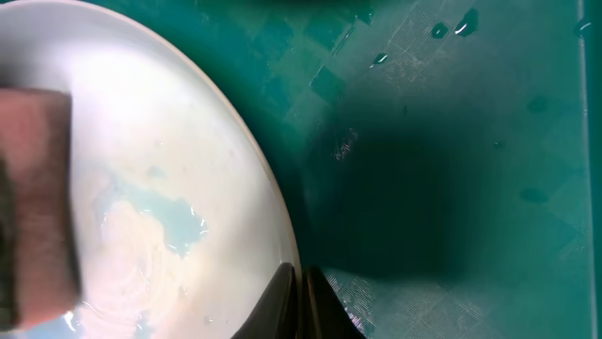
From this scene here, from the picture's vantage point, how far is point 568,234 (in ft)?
0.28

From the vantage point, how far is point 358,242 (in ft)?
0.33

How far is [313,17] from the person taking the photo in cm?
9.6

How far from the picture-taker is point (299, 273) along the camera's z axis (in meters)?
0.11

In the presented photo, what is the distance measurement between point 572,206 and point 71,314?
19.9 cm

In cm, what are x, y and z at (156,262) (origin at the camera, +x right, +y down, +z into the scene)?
(-5.8, 3.8, 12.4)

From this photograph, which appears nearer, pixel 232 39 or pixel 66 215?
pixel 232 39

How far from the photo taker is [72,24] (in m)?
0.11

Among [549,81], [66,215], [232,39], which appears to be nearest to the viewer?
[549,81]

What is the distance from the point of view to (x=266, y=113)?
10.4 centimetres

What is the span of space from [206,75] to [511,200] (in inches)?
4.10

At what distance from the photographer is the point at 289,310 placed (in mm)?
71

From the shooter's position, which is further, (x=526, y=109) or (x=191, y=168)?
(x=191, y=168)

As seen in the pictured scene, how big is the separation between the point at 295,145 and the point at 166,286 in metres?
0.08

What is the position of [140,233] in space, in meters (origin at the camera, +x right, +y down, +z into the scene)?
(-0.064, 0.026, 0.124)

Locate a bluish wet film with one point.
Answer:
[174,221]

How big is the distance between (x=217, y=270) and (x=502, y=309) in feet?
0.32

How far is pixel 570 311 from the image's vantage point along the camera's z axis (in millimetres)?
87
